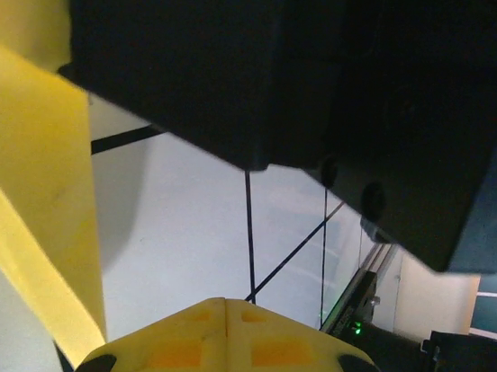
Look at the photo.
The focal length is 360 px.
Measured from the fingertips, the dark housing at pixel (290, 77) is 6.3 cm away.
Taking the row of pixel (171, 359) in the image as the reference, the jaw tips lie above it.
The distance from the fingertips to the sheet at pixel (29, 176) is 6.0 cm.
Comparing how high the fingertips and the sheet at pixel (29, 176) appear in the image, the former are lower.
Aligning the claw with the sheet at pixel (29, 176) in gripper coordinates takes 4.7 cm left and 3.6 cm up.
